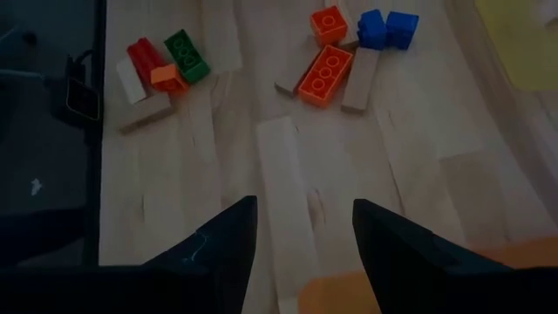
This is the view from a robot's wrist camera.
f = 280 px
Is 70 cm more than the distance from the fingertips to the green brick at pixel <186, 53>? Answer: yes
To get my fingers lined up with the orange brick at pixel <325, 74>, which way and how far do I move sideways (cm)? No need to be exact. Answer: right by 4
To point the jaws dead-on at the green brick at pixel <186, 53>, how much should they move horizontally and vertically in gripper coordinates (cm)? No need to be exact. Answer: left by 13, then up by 5
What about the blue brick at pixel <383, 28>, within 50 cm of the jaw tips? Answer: yes
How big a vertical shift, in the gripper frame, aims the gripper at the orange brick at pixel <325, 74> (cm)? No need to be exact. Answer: up by 3
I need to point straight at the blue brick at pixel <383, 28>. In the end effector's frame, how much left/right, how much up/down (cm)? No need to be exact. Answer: right by 10, then up by 8
